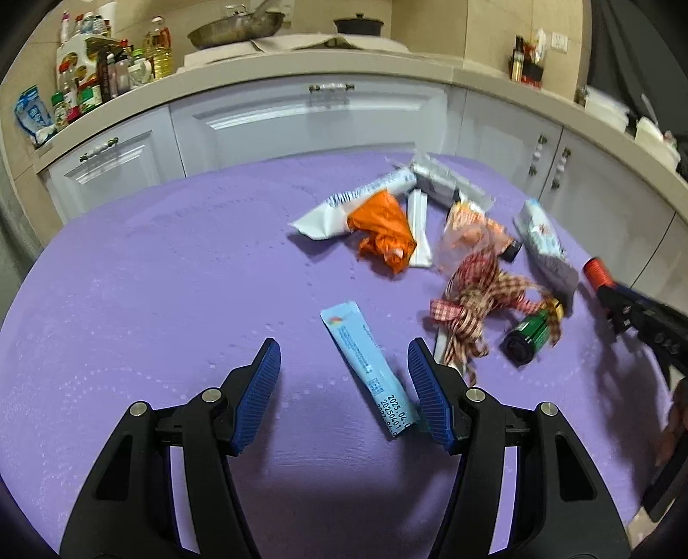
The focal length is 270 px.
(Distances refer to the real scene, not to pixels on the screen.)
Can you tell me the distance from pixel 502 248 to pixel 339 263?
132 mm

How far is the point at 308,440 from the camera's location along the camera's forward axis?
0.111m

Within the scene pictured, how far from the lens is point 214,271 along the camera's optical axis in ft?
0.620

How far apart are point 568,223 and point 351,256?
2.088 ft

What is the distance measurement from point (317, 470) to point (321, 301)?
0.340 ft

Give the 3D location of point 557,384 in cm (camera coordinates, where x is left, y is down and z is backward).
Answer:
(-13.9, 7.0, -12.3)

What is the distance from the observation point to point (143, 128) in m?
0.403

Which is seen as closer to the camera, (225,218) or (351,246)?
(351,246)

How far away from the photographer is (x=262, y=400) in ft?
0.294

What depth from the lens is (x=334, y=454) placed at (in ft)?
0.350

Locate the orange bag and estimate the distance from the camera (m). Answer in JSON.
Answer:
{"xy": [383, 232], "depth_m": 0.180}

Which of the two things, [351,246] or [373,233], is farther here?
[351,246]

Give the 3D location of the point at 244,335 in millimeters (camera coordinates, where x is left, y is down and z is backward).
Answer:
(62, 35, -152)

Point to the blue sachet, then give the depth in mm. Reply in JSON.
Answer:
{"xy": [366, 370], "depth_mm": 128}

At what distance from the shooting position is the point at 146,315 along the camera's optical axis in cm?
15.6

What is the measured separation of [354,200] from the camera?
212mm

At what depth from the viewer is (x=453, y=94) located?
2.156 feet

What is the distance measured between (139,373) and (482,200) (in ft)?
1.108
